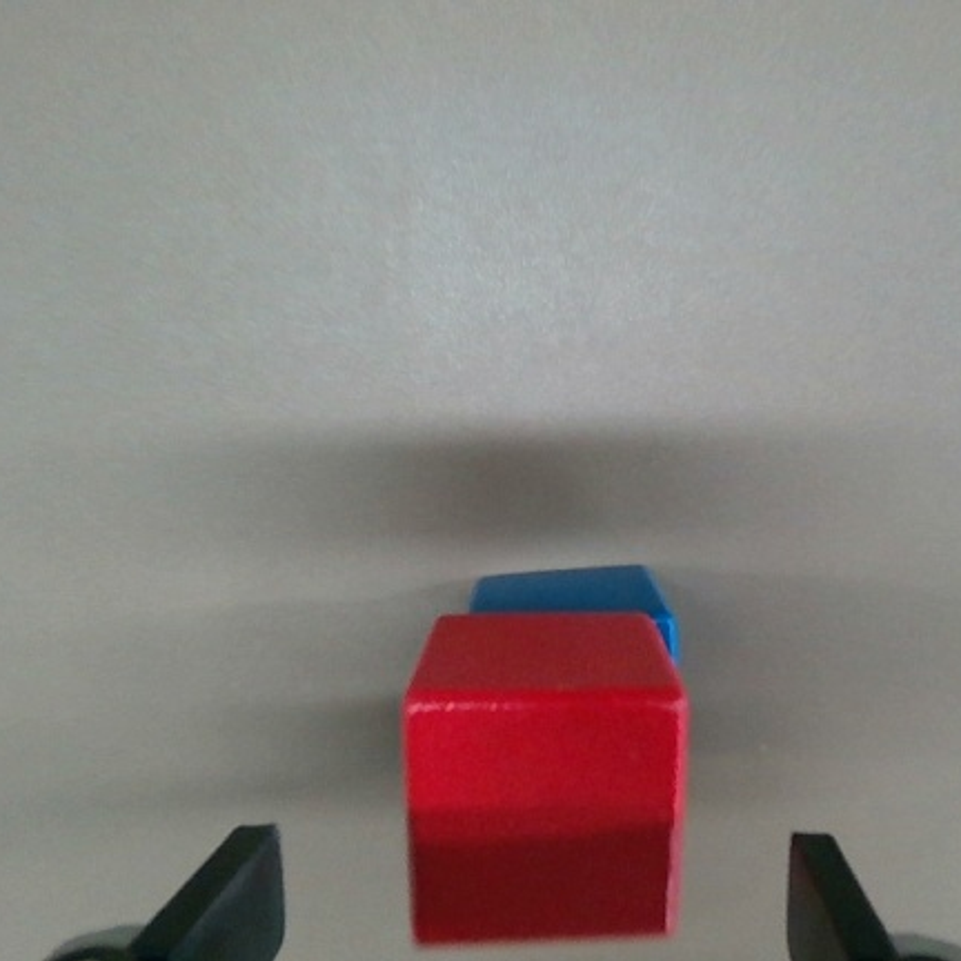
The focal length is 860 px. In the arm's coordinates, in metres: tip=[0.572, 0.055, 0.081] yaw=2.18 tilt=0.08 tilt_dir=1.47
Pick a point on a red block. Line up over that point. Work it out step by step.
Red block: pixel (546, 721)
Spot straight below the gripper: (543, 850)
Offset right in the picture ≈ 0.001 m
Offset up in the picture ≈ 0.030 m
Picture right, in the arm's axes = (cos(yaw), sin(yaw)) = (cos(2.18), sin(2.18)) = (-0.572, 0.820)
Picture up, in the arm's axes = (-sin(yaw), cos(yaw)) = (-0.820, -0.572)
Move = offset right × picture right + offset up × picture up = 0.001 × (-0.572, 0.820) + 0.030 × (-0.820, -0.572) = (-0.025, -0.016) m
New position = tip + move = (0.572, 0.055) + (-0.025, -0.016) = (0.547, 0.039) m
Length of the move = √((-0.025)² + (-0.016)²) = 0.030 m
Already lined up (within 0.02 m)? 0.030 ≥ 0.02, so no
